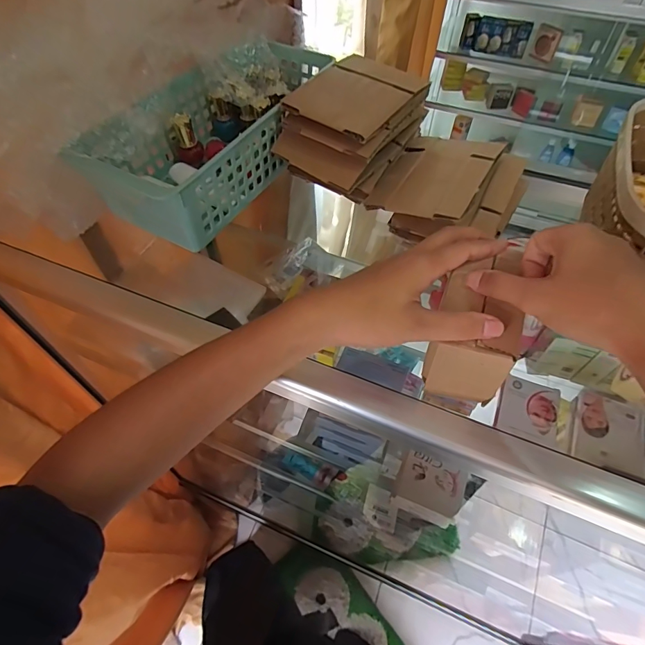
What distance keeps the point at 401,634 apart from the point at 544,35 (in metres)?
1.941

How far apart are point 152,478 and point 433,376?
20.9 cm

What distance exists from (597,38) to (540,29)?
0.185 m

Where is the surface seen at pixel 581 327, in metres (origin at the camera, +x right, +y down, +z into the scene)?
(0.135, 0.003, 0.215)

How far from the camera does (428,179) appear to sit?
1.379ft

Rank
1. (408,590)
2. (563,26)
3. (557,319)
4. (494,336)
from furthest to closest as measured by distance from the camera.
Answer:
(563,26)
(408,590)
(494,336)
(557,319)

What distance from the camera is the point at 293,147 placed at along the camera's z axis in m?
0.423

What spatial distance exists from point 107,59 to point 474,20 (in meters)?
1.550

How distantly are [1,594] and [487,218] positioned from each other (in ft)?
1.482

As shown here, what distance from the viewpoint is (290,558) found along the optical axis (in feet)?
3.618

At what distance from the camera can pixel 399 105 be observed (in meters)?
0.415

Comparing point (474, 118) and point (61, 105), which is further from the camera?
point (474, 118)

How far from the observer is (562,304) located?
0.739 feet

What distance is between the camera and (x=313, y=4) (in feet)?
3.670

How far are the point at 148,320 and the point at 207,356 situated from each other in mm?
538

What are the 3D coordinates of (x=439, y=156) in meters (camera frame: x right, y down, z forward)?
(0.125, -0.178, 0.439)

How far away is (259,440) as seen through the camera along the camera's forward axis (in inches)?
43.95

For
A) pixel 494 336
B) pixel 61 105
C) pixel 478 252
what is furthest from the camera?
pixel 61 105

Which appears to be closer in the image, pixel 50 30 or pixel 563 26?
pixel 50 30

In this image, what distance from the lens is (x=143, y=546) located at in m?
0.809

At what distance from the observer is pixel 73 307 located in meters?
0.627

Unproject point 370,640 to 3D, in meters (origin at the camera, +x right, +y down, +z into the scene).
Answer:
(0.119, 0.785, 1.015)

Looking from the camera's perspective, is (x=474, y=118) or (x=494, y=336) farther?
(x=474, y=118)
